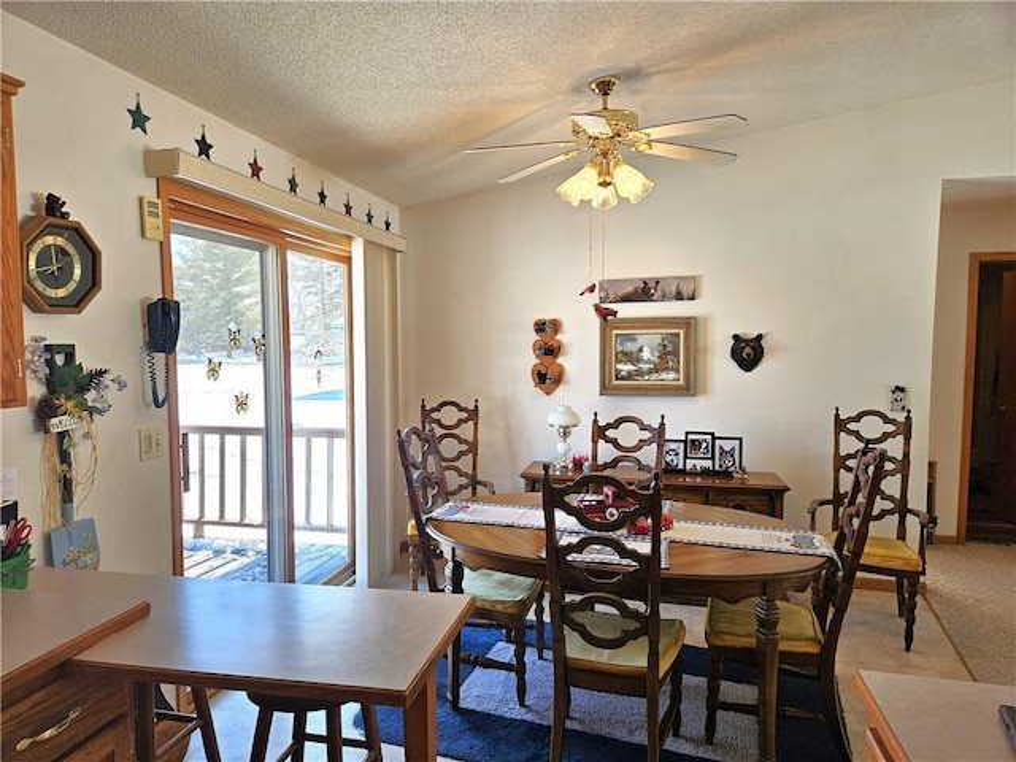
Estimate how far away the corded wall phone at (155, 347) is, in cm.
222.9
